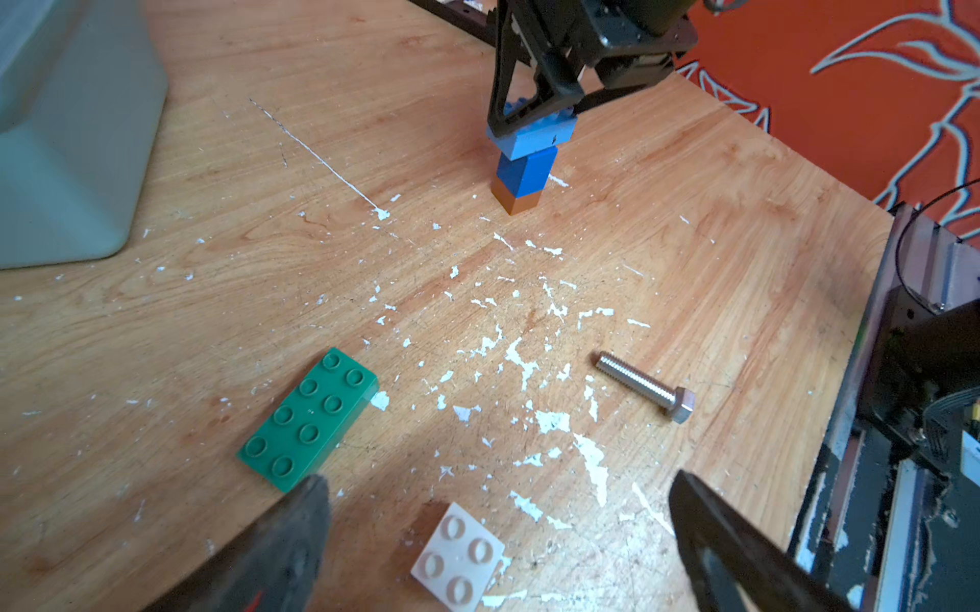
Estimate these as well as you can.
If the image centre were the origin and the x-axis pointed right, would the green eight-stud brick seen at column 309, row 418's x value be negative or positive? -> Negative.
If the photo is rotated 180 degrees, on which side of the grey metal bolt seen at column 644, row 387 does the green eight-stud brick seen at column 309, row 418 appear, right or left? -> Right.
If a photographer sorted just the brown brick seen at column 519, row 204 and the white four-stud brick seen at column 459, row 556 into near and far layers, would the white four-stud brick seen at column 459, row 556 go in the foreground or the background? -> The foreground.
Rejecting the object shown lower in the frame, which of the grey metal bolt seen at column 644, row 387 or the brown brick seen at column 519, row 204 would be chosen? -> The brown brick.
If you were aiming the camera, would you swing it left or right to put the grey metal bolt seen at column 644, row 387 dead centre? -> Right.
